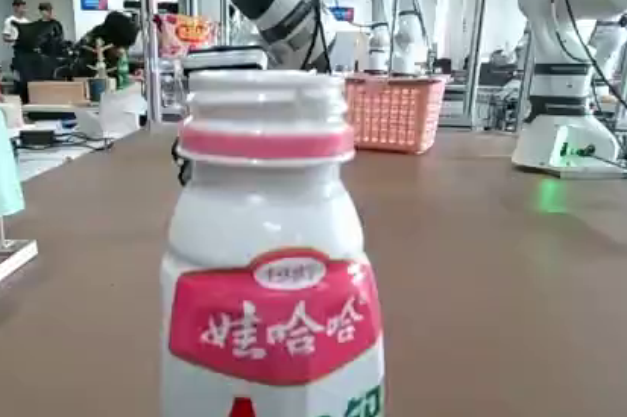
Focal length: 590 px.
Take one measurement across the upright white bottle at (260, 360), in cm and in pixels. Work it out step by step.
True span ≈ 5.5 cm
Edge pixels: (161, 360), (383, 360)
Span in pixels = 383 - 161 = 222 px
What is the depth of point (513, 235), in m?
0.741
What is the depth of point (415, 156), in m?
1.341
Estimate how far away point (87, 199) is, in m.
0.877
